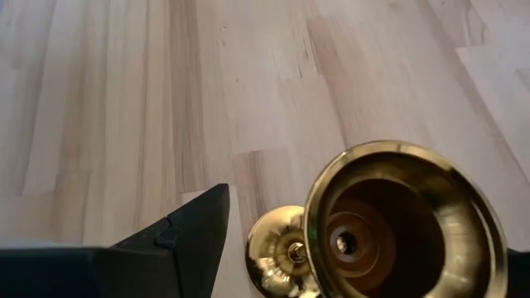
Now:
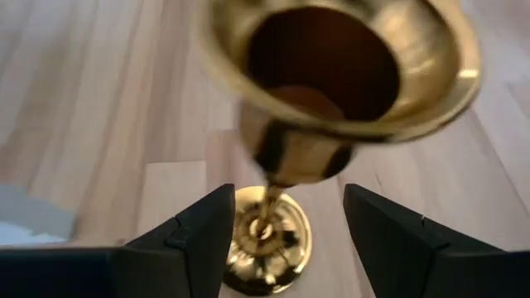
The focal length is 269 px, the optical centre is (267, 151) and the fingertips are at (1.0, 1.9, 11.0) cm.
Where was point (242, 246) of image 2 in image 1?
[278, 263]
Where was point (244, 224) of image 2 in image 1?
[282, 246]
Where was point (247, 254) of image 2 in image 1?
[283, 272]
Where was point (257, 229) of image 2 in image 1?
[294, 252]
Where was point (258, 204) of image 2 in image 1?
[290, 227]
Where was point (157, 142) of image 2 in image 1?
[188, 171]
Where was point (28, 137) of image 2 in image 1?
[70, 182]
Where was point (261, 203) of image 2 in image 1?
[292, 226]
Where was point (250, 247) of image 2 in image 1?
[286, 267]
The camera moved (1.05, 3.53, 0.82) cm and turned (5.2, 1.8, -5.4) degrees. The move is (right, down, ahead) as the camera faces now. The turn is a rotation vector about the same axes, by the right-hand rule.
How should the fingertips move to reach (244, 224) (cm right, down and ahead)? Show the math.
Match in image 1: (282, 246)
Lens distortion: small
Without the rotation = (282, 246) rotated by (-5.2, -1.8, 5.4) degrees = (263, 275)
Shift in y = 275 − 224 = 51 px
Pixels from centre = 275 − 151 = 124 px
Depth = (focal length × move down − pixels from centre × move ahead) ÷ shift = (269 × 3.53 − 124 × 0.82) ÷ 51 = (949.57 − 101.68) ÷ 51 = 847.89 ÷ 51 = 16.6 cm
Right of the camera = (x − centre x) × depth ÷ focal length = (244 − 267) × 16.6 ÷ 269 = -1.4 cm
Down from the camera = (y − centre y) × depth ÷ focal length = (224 − 151) × 16.6 ÷ 269 = 4.5 cm
Offset = (right, down, depth) − fingertips = (-1.4, 4.5, 16.6) − (1.0, 1.9, 11.0) = (-2.4, 2.6, 5.6) cm
Between the fingers? no
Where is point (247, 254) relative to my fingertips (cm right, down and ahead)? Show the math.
Match in image 1: (283, 272)
Lens distortion: small
Without the rotation = (283, 272) rotated by (-5.2, -1.8, 5.4) degrees = (262, 303)
Shift in y = 303 − 254 = 49 px
Pixels from centre = 303 − 151 = 152 px
Depth = (focal length × move down − pixels from centre × move ahead) ÷ shift = (269 × 3.53 − 152 × 0.82) ÷ 49 = (949.57 − 124.64) ÷ 49 = 824.93 ÷ 49 = 16.8 cm
Right of the camera = (x − centre x) × depth ÷ focal length = (247 − 267) × 16.8 ÷ 269 = -1.2 cm
Down from the camera = (y − centre y) × depth ÷ focal length = (254 − 151) × 16.8 ÷ 269 = 6.4 cm
Offset = (right, down, depth) − fingertips = (-1.2, 6.4, 16.8) − (1.0, 1.9, 11.0) = (-2.2, 4.5, 5.8) cm
Between the fingers? no
